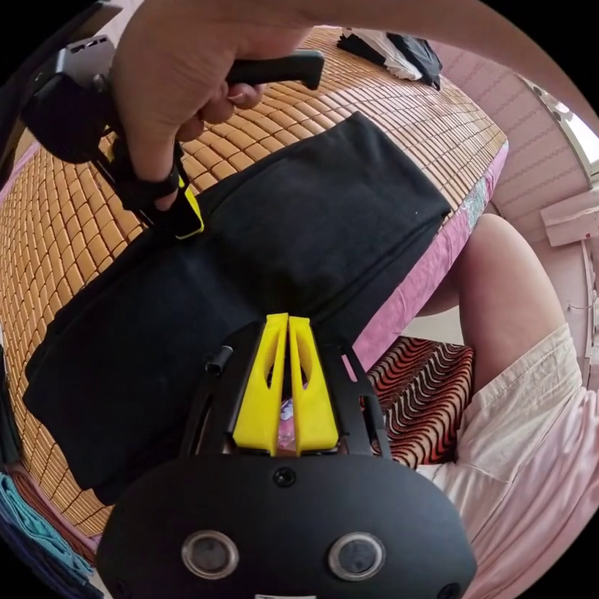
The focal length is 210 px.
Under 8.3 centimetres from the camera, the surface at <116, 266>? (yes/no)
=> no
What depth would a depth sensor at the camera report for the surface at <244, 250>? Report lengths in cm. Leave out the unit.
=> 18.9
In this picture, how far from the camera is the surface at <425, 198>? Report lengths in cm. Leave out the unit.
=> 24.6
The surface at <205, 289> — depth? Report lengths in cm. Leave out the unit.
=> 17.8
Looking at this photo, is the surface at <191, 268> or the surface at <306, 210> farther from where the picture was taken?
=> surface at <306, 210>
